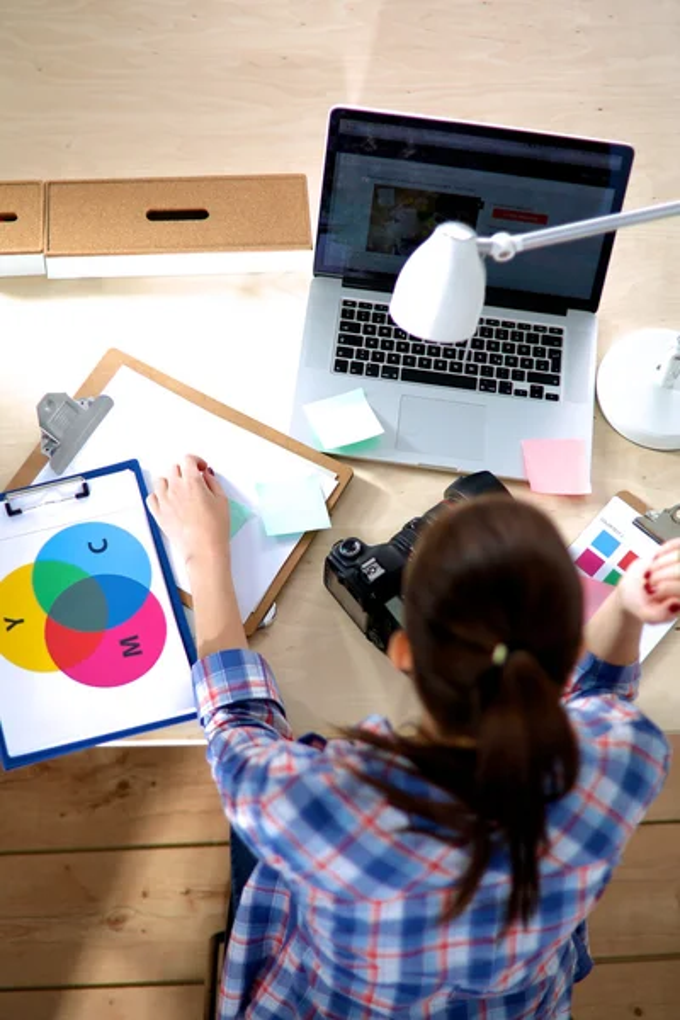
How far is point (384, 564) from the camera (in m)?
1.059
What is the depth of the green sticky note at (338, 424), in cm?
118.6
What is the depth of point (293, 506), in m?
1.133
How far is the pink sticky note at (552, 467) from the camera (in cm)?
118.2
